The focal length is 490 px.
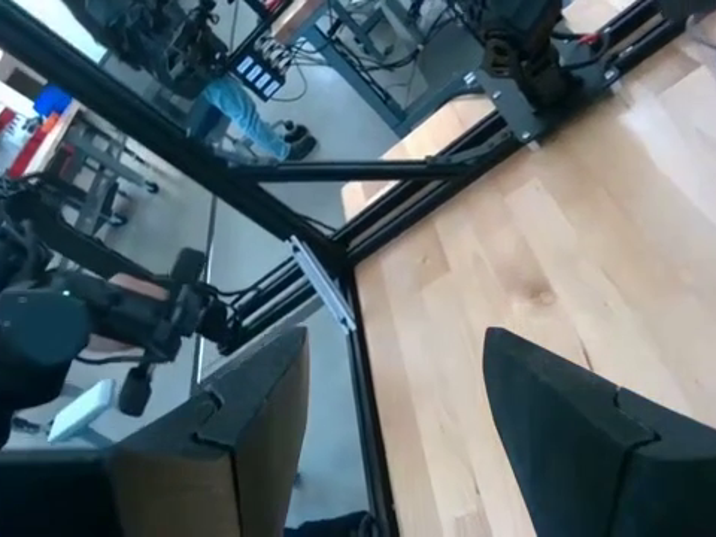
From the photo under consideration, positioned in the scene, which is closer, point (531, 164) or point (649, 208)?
point (649, 208)

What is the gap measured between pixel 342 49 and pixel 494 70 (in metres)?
1.41

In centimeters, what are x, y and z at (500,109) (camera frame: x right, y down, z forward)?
(18.3, -20.4, 61.9)

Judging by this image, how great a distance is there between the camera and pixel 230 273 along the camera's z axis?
9.492ft

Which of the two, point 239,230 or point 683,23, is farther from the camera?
point 239,230

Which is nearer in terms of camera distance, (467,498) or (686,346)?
(686,346)

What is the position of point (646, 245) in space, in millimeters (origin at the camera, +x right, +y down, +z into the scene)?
(261, -21, 436)

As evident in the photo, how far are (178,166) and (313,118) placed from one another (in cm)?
261.1

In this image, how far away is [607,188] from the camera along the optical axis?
1.611ft

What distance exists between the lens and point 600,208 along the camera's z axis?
0.49m

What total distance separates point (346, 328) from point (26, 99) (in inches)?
202.90

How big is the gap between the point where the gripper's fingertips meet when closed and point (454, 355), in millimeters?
429

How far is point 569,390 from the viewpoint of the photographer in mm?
75

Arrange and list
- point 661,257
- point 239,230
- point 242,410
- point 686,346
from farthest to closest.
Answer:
point 239,230, point 661,257, point 686,346, point 242,410

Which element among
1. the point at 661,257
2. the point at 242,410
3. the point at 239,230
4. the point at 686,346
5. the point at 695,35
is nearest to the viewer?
the point at 242,410

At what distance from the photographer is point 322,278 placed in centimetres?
65.8

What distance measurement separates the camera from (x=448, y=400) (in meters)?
0.50

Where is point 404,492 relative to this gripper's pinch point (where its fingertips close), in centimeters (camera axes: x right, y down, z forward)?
(3.7, 20.6, 37.2)

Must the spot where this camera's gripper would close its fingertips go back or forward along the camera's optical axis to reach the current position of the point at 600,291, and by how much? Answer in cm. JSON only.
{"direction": "forward", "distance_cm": 33.5}

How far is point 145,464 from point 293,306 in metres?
0.73

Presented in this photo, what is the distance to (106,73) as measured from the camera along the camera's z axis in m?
0.49

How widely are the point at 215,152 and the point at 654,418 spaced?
56.3cm

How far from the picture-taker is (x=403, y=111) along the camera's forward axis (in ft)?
6.33

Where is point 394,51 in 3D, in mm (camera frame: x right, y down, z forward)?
(193, -1149, 2550)

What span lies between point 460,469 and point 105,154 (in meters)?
5.04

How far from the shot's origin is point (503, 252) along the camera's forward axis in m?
0.54

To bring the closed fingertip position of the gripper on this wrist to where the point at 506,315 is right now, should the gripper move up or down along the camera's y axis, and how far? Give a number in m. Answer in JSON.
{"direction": "down", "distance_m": 0.030}
